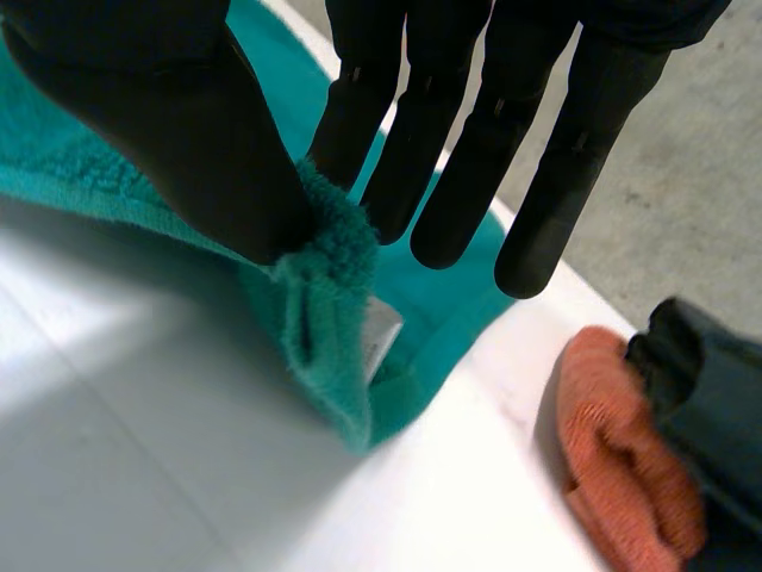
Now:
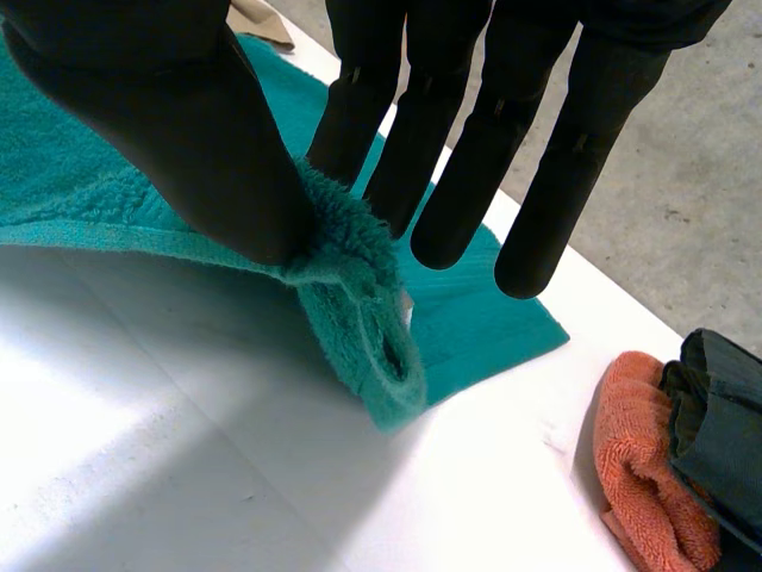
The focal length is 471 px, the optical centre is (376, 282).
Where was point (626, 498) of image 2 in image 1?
[598, 473]
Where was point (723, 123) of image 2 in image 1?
[689, 105]
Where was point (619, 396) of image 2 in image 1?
[585, 364]
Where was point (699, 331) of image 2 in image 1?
[670, 301]
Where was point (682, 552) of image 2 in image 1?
[662, 536]
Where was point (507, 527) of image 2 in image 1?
[457, 503]
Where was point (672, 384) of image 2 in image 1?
[637, 359]
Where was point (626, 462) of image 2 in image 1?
[599, 430]
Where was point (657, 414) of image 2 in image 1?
[630, 380]
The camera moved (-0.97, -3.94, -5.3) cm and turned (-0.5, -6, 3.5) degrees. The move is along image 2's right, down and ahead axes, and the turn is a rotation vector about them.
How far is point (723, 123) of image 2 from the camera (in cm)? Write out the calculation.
In image 1: (689, 105)
Lens distortion: small
With the camera's turn undone = (689, 105) rotated by (0.5, 6, -3.5) degrees = (754, 64)
Parallax in y = 64 - 123 = -59 px
Pixels from centre = 64 - 282 = -218 px
Depth = (focal length × move down - pixels from centre × move ahead) / parallax = (471 × (-3.94) - (-218) × (-5.3)) / (-59) = (-1855.74 - 1155.4) / (-59) = -3011.14 / (-59) = 51.0 cm
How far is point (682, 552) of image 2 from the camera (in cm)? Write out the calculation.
In image 1: (662, 536)
Lens distortion: small
With the camera's turn undone = (662, 536) rotated by (0.5, 6, -3.5) degrees = (749, 529)
Parallax in x = 749 - 682 = 67 px
Pixels from centre = 749 - 376 = 373 px
Depth = (focal length × move right - pixels from centre × move ahead) / parallax = (471 × (-0.97) - 373 × (-5.3)) / 67 = (-456.87 - (-1976.9)) / 67 = 1520.03 / 67 = 22.7 cm
